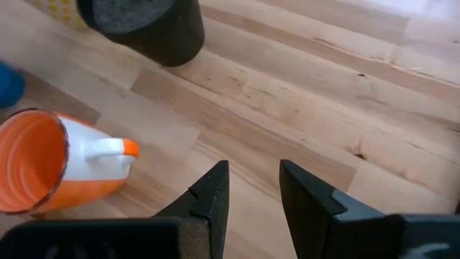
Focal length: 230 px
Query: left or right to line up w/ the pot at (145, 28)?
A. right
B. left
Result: B
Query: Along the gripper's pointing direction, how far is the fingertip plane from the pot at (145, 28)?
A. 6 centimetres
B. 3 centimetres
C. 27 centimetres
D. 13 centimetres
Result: D
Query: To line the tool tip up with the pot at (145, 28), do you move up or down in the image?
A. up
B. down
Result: A
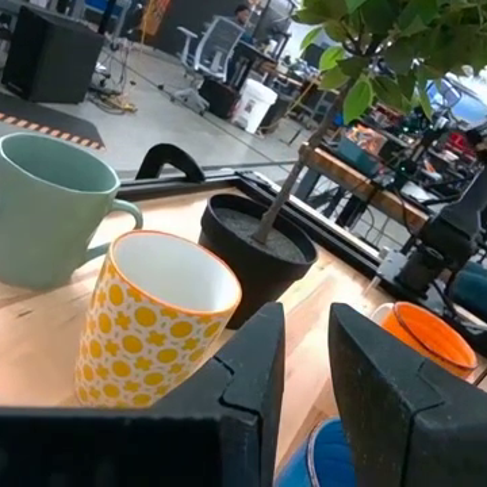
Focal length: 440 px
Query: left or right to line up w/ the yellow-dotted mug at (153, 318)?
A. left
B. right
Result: A
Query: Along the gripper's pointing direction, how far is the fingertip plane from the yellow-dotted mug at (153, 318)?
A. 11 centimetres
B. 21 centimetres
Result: A
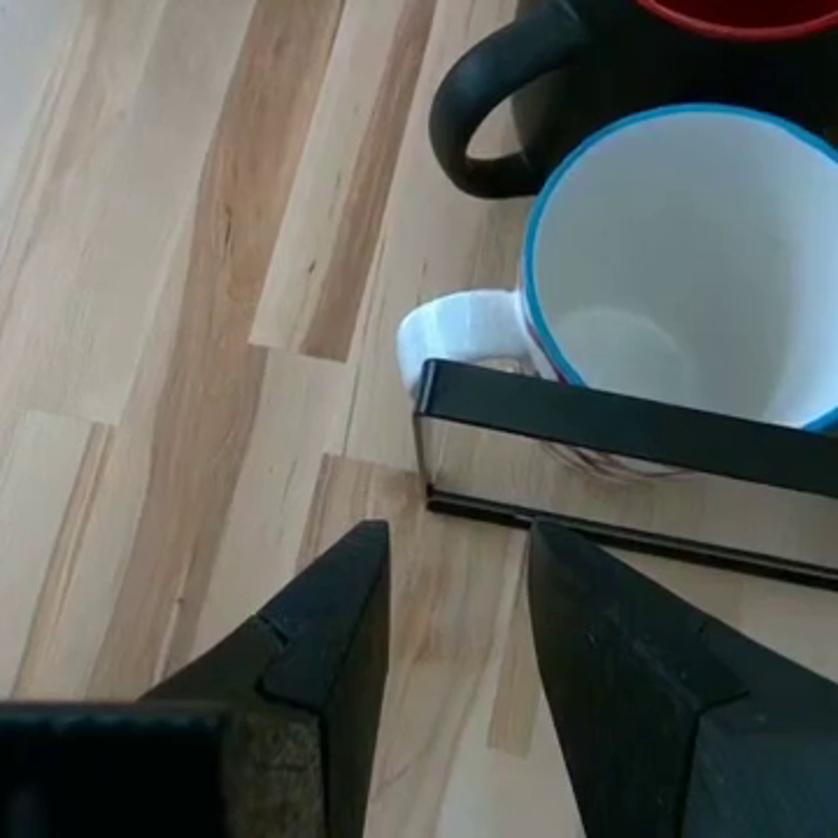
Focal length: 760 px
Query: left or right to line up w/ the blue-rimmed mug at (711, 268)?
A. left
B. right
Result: B
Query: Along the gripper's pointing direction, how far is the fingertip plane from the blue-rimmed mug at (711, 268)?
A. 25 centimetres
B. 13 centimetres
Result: B
